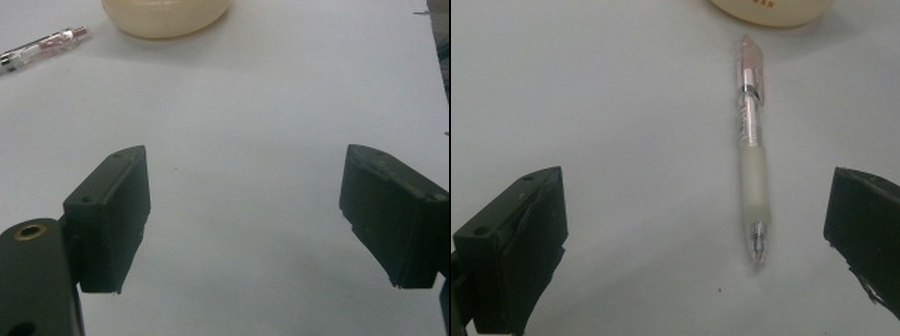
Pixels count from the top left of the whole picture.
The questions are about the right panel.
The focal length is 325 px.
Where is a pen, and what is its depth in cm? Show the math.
Pixel: (753, 157)
Endpoints: (738, 153), (764, 152)
Size in the image = sqrt((764 - 738)**2 + (153 - 152)**2) = 26 px
Actual size ~ 1.1 cm
Distance from the camera = focal length * actual size / size in the image = 325 * 1.1 / 26 = 13.8 cm
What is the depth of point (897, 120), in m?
0.186
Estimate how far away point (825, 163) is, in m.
0.161
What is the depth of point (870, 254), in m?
0.079
